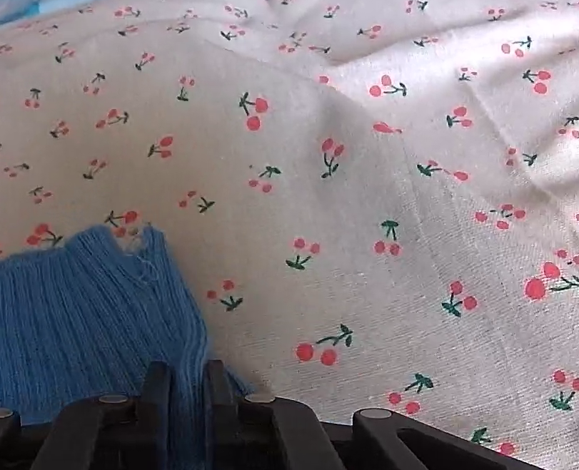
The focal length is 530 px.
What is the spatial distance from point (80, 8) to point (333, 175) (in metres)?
0.266

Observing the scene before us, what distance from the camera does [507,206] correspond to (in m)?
0.190

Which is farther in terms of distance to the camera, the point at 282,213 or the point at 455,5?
the point at 455,5

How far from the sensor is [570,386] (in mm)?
129

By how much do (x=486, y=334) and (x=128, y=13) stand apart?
31.2 cm

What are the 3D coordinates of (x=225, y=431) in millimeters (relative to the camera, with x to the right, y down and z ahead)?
(-11, 36, 92)

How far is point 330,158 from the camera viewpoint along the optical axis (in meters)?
0.203

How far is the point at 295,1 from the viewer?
1.142ft

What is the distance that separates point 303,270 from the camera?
7.31 inches

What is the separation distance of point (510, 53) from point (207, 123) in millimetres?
157

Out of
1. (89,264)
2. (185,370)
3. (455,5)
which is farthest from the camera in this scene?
(455,5)

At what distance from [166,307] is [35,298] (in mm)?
46

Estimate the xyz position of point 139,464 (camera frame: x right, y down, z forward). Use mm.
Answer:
(-26, 41, 87)

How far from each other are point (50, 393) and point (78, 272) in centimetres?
4.2

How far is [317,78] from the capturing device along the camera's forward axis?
25.0 cm

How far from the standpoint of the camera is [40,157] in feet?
0.823

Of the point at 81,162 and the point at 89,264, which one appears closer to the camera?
the point at 89,264

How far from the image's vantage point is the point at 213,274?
0.618 ft

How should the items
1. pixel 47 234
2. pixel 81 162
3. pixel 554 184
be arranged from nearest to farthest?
pixel 554 184
pixel 47 234
pixel 81 162

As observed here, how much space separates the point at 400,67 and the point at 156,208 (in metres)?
0.138

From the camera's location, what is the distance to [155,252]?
0.561 ft

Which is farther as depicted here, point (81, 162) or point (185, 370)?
point (81, 162)

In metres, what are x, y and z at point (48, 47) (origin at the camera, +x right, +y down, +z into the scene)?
(-0.150, -0.123, 0.303)
